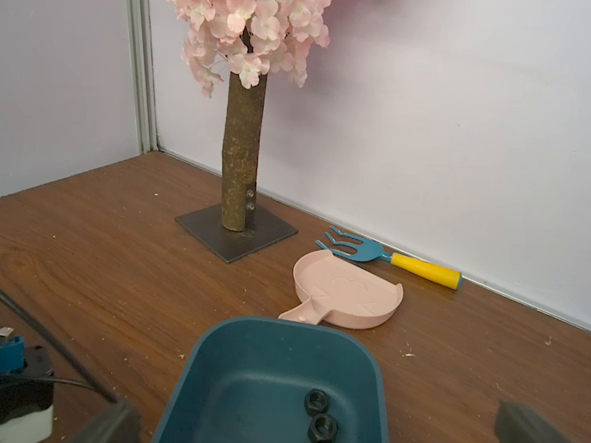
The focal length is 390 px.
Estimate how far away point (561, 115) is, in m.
0.48
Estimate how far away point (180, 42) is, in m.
0.80
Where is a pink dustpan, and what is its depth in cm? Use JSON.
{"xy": [343, 295], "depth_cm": 55.1}
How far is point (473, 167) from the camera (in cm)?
56.2
